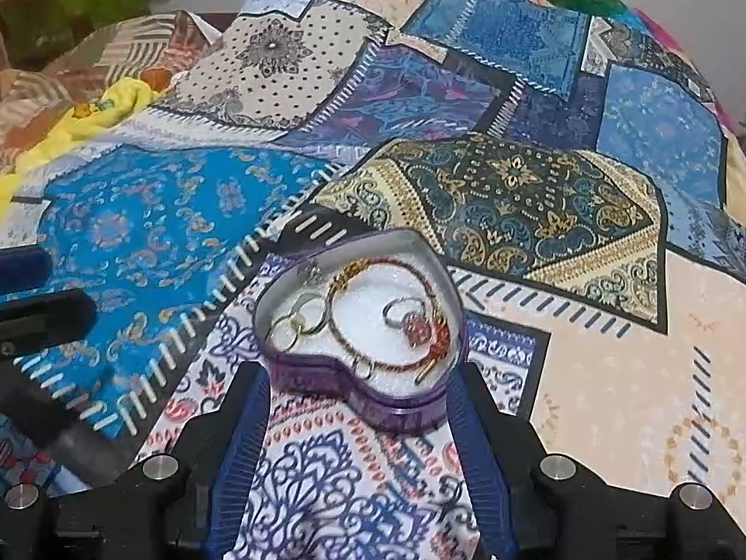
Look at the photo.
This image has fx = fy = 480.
> Do you know how wide the heart-shaped purple tin is, in cm? Round it.
10
> If I'm looking through this camera, how far away is the reddish stone, in cm? Round it.
22
> Roughly how far is the reddish stone near (413,324) from the heart-shaped purple tin near (367,397) in the actual scene, in cm? Round it.
4
